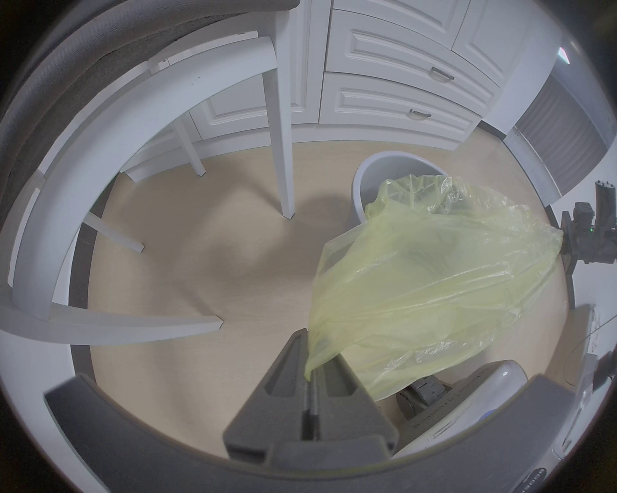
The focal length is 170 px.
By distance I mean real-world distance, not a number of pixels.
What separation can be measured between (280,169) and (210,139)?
39.9 cm

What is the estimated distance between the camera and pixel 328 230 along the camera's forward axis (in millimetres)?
444

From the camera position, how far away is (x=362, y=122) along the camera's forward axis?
1.644 ft

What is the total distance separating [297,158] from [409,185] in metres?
0.450

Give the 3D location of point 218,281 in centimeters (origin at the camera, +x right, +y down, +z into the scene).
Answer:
(-22.5, 8.7, 38.1)

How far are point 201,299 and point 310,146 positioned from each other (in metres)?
0.610

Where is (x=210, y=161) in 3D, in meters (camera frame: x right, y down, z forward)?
(-0.361, -0.317, 0.522)

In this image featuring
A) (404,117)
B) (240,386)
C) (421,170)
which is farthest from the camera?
(404,117)

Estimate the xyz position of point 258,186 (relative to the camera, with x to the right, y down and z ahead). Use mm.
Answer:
(-153, -187, 486)

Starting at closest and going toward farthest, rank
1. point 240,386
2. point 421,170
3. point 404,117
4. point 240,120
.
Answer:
point 421,170
point 240,386
point 240,120
point 404,117

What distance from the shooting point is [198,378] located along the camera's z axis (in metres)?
0.293

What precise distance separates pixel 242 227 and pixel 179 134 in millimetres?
329

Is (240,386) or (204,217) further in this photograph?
(204,217)

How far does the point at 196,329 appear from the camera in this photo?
0.247 m

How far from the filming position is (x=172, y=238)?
41.3 centimetres

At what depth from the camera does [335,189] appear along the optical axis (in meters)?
0.494

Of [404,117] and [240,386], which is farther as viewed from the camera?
[404,117]

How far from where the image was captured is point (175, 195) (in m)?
0.465

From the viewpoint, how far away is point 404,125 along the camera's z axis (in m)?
0.513

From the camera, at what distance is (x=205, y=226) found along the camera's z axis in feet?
1.412

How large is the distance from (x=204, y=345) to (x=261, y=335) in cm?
14.9

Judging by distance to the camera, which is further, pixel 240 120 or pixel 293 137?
pixel 293 137

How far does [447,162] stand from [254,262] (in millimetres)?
944
